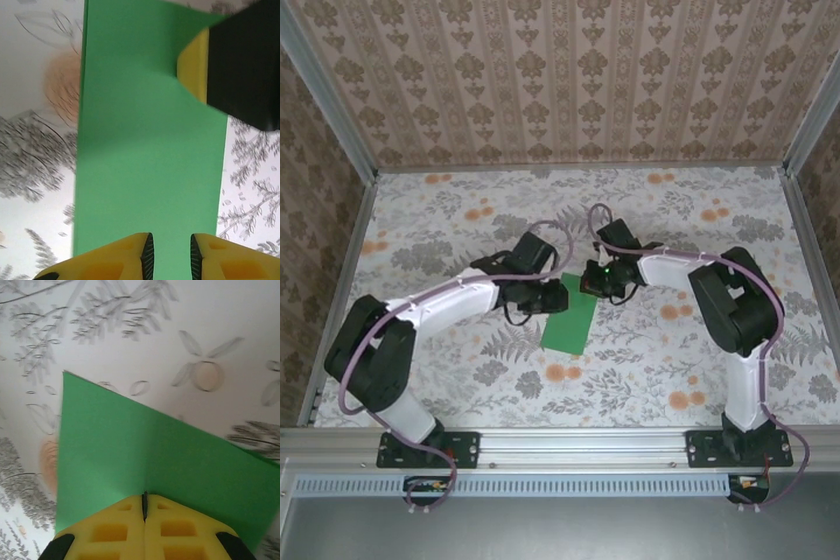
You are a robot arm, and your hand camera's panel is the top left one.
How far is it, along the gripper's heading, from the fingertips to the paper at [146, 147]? 7.2 cm
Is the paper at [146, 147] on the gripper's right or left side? Left
